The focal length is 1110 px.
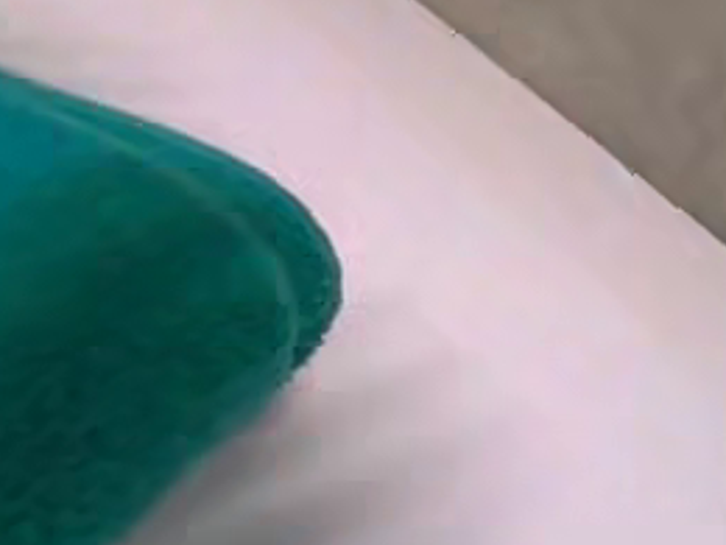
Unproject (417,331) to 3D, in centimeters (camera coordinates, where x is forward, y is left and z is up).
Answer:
(42.5, -2.0, -2.1)

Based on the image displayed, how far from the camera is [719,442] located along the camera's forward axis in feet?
1.569

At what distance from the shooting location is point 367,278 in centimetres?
43.4

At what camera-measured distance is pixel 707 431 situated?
1.576 feet

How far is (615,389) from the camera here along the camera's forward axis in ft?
1.538

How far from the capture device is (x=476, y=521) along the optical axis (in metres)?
0.360

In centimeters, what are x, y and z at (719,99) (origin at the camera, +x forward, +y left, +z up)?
(63.2, -20.0, 9.9)

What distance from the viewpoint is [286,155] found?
0.474 metres

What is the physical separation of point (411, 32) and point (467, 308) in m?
0.260

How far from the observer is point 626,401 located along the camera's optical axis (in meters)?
0.465

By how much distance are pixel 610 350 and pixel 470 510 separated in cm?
15.3

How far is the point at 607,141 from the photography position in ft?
2.204

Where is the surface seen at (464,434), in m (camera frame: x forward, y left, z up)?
(0.391, -0.034, -0.054)

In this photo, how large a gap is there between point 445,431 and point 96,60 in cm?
21.0

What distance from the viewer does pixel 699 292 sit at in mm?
587
